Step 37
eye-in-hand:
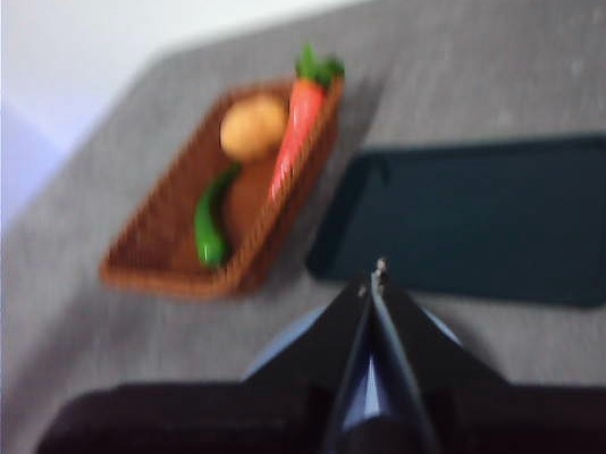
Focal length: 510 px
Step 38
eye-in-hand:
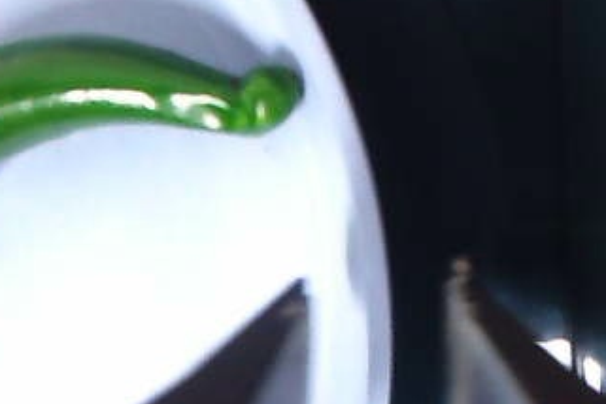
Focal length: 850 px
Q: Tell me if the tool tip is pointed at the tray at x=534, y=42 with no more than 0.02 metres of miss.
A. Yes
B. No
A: B
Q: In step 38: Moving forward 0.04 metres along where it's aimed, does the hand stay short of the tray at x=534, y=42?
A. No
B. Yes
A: A
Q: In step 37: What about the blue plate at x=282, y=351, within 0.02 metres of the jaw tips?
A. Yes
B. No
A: B
